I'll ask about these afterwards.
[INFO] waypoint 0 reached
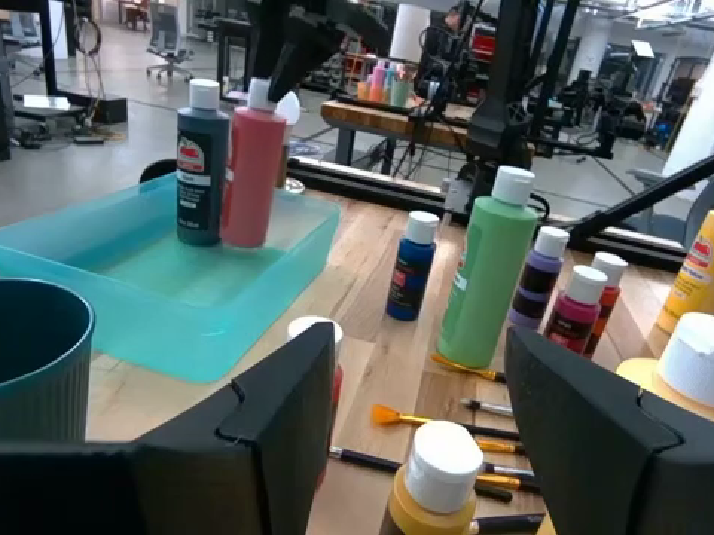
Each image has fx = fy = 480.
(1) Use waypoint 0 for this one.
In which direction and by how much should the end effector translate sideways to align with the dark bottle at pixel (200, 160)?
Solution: The sideways correction needed to align the end effector with the dark bottle at pixel (200, 160) is 0.191 metres left.
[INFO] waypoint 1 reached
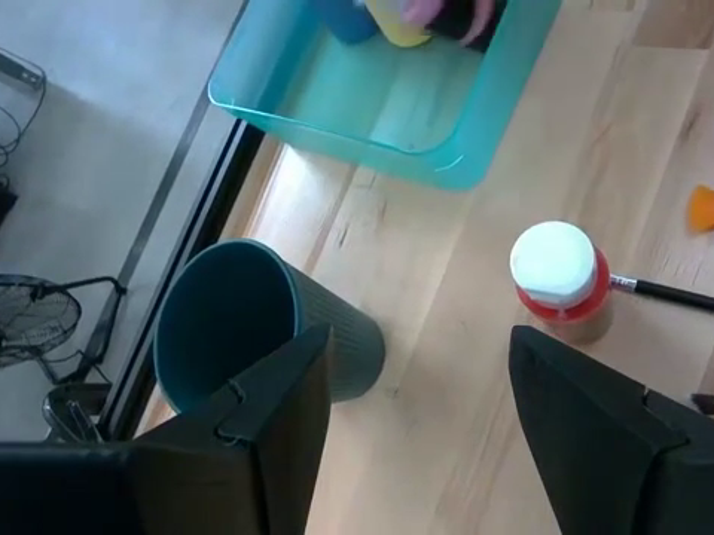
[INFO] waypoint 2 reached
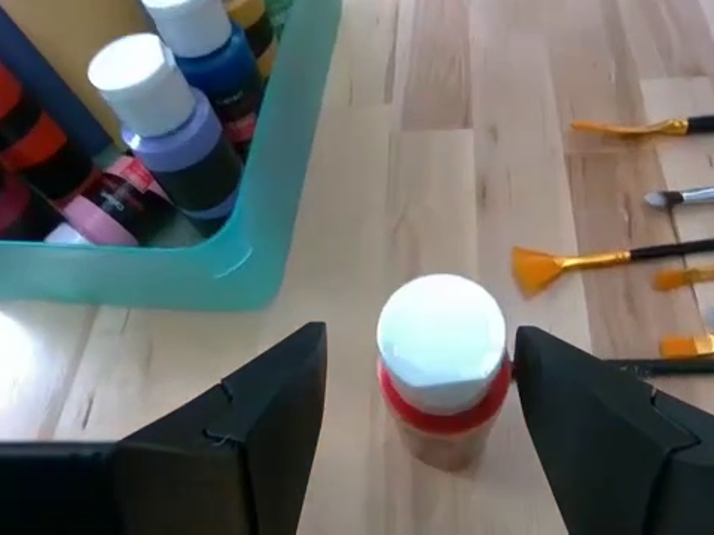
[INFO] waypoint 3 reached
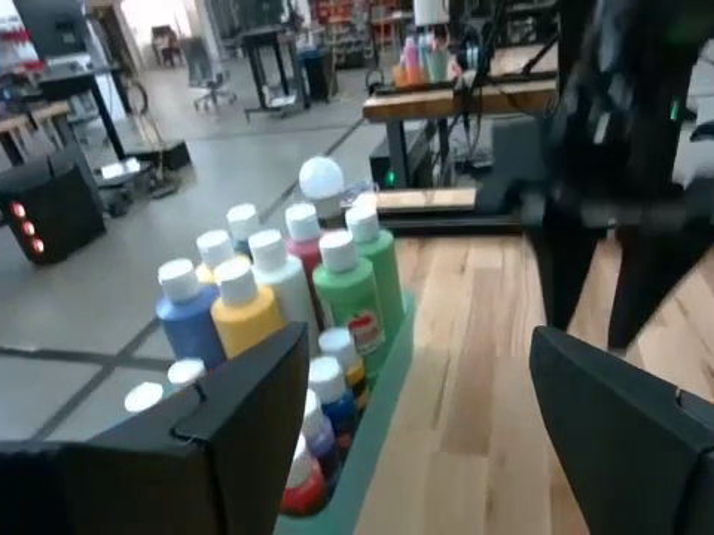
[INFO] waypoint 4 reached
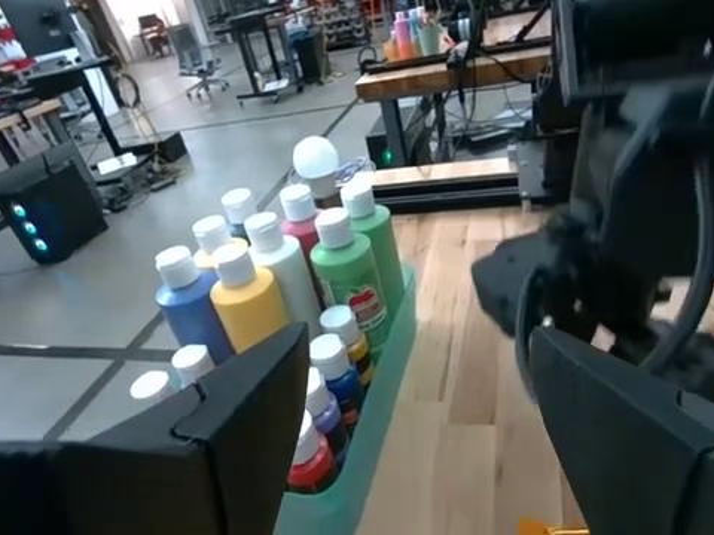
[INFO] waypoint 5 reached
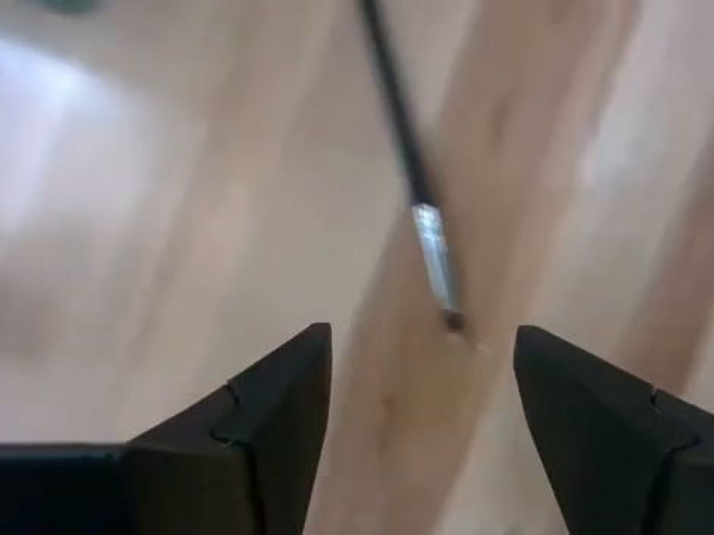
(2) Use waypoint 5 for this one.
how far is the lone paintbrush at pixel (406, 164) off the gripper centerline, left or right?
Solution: To line the gripper up with the lone paintbrush at pixel (406, 164), it needs to move 0.002 metres left.
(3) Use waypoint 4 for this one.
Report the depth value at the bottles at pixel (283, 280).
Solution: The depth of the bottles at pixel (283, 280) is 0.390 metres.
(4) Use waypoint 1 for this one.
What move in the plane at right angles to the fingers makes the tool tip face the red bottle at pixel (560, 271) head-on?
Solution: You point straight at the red bottle at pixel (560, 271) after moving 0.048 metres right and 0.003 metres up.
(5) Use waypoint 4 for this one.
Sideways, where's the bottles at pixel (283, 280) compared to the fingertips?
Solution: Measured sideways from the fingers, the position of the bottles at pixel (283, 280) is 0.089 metres left.
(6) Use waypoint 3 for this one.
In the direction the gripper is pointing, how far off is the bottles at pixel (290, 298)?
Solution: The fingertips would draw even with the bottles at pixel (290, 298) after a forward move of 0.266 metres.
